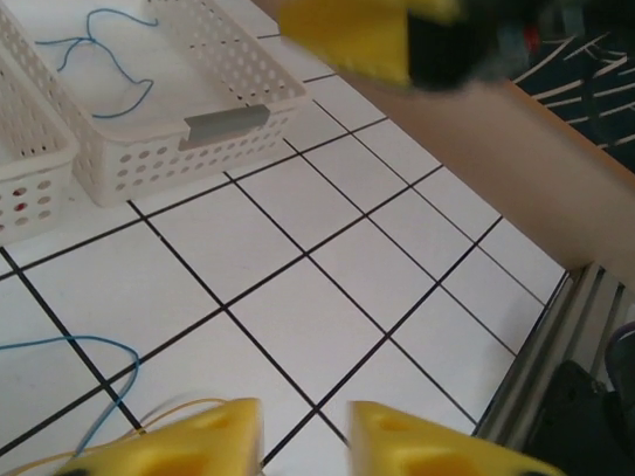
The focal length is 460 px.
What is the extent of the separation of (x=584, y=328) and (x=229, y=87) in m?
0.467

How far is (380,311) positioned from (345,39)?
0.842 ft

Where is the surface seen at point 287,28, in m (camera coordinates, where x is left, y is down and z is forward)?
(0.014, -0.093, 0.208)

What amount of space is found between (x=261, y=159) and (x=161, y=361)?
9.46 inches

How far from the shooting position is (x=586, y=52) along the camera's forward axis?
54.1 centimetres

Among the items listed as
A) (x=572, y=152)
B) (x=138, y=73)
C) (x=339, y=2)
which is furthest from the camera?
(x=572, y=152)

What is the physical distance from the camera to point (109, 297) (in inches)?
12.26

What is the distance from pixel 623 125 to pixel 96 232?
571mm

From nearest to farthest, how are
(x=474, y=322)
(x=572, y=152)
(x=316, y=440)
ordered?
(x=316, y=440) → (x=474, y=322) → (x=572, y=152)

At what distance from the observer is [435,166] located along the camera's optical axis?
609 mm

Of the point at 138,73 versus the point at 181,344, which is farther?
the point at 138,73

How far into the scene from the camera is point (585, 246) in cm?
61.7

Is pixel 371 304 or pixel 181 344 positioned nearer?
pixel 181 344

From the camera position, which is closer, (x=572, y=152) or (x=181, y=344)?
(x=181, y=344)

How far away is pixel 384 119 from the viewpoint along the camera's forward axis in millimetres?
636

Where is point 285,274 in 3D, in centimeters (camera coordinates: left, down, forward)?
(2.7, 3.1, 39.0)

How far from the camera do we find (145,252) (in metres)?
0.347

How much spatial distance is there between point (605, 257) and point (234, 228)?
19.33 inches

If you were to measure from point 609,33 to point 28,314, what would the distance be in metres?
0.327

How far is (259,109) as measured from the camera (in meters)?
0.385

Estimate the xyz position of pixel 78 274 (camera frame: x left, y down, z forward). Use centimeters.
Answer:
(16.6, 2.5, 31.3)

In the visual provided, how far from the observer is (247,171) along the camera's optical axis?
0.453 m

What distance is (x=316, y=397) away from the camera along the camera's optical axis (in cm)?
32.8
